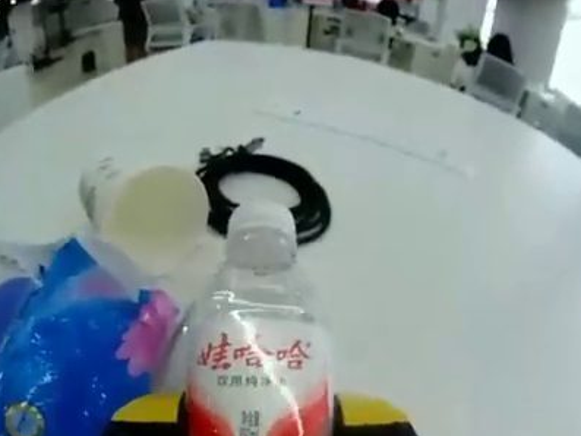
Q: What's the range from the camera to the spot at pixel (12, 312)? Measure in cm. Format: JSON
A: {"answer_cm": 12.9}
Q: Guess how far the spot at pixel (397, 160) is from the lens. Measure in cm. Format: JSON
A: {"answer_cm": 33.9}
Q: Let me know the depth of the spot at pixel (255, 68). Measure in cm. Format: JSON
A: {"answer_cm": 61.2}
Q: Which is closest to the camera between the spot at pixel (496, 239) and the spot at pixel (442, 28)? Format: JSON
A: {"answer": "spot at pixel (496, 239)"}
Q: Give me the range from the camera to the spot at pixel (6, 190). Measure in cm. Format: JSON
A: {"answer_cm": 24.0}
